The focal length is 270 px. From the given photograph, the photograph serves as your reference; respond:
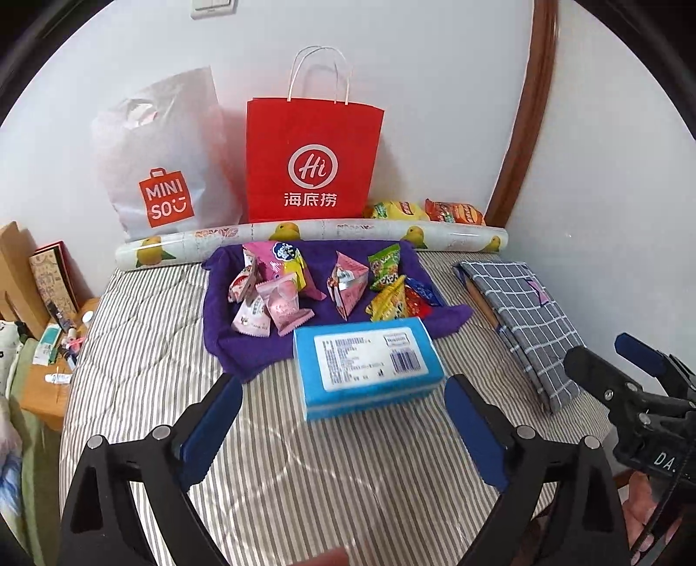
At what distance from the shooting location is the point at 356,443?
0.262 m

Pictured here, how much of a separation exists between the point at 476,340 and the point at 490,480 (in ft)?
1.237

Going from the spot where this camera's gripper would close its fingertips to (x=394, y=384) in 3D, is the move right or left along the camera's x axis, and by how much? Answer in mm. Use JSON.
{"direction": "right", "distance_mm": 52}

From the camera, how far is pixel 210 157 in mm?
342

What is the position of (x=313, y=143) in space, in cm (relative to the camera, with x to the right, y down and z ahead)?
(-4.9, -26.0, 38.1)

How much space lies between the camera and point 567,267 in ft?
1.667

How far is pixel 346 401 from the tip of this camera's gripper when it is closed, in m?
0.139

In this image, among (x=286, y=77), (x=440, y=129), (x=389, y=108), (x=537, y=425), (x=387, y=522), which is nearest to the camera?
(x=387, y=522)

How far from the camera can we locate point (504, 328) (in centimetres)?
39.9

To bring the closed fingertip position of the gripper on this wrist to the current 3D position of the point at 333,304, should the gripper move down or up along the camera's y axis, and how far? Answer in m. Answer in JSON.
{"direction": "up", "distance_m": 0.032}

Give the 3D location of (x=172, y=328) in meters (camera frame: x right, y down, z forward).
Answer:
(-0.246, 0.037, 0.328)

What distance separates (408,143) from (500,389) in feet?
1.785

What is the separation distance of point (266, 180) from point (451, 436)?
475mm

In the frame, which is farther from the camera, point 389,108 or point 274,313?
point 389,108

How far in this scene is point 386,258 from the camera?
0.417 m

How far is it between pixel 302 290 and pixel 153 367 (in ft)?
0.770

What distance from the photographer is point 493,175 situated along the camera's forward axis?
64.0 cm

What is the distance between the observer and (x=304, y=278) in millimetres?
354

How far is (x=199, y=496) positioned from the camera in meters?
0.186

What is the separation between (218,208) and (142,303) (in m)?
0.209

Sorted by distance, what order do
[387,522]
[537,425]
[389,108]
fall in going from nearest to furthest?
[387,522]
[537,425]
[389,108]

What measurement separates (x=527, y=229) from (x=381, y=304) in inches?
24.07

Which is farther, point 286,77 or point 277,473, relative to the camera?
point 286,77

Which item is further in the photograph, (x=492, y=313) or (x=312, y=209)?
(x=312, y=209)

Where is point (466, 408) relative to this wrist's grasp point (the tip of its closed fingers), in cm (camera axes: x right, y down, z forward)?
(4.8, 0.6, -4.1)

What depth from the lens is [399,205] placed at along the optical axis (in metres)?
0.579

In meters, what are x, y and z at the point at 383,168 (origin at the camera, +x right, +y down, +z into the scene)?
(0.094, -0.315, 0.570)
